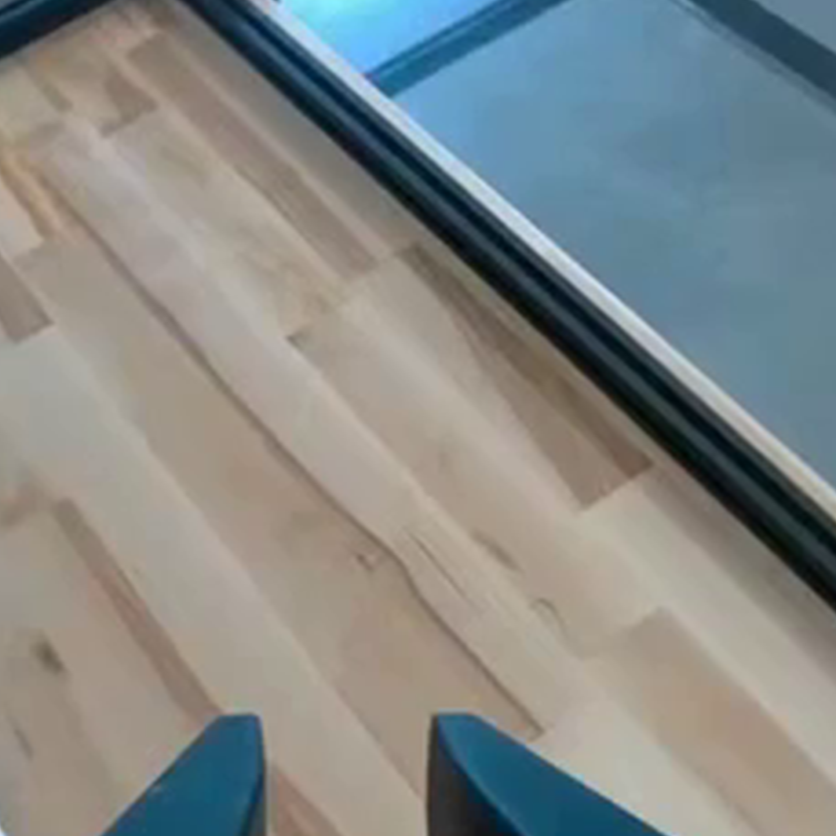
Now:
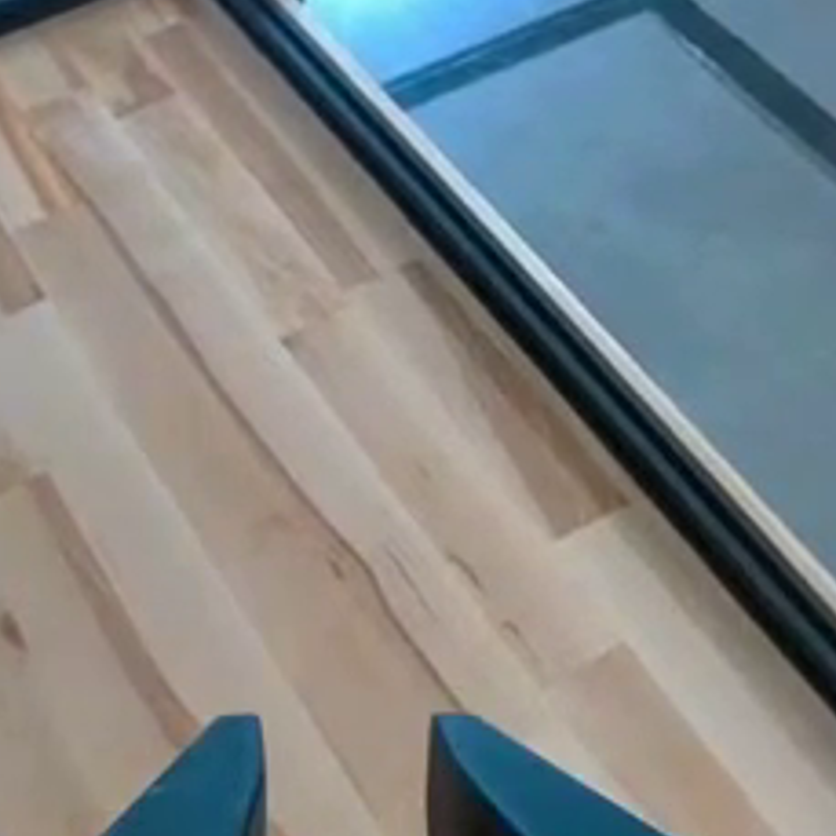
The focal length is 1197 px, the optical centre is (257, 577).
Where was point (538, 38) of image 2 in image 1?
[523, 6]
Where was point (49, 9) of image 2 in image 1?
[26, 36]
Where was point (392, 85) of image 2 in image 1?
[377, 72]
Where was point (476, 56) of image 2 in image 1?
[462, 31]
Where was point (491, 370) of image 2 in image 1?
[500, 347]
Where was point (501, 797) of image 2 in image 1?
on the gripper
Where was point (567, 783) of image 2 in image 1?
on the gripper
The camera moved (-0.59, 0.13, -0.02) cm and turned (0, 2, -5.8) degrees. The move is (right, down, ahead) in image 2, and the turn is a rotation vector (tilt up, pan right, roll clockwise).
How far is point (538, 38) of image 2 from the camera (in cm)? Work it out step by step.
Same point in image 1: (523, 6)
Lens distortion: small
With the camera's turn undone = (523, 6) rotated by (0, -2, 5.8) degrees = (535, 38)
Parallax in x = 535 - 538 = -3 px, too small to triangulate
Estimated depth ~ 195.5 cm
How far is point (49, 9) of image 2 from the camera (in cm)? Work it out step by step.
Same point in image 1: (26, 36)
Lens distortion: small
With the camera's turn undone = (26, 36) rotated by (0, -2, 5.8) degrees = (39, 10)
Parallax in x = 39 - 49 = -10 px
Pixels from centre = 39 - 257 = -218 px
Depth = (focal length * move right - pixels from centre * move ahead) / parallax = (1197 * (-0.59) - (-218) * (-0.02)) / (-10) = (-706.23 - 4.36) / (-10) = -710.59 / (-10) = 71.1 cm
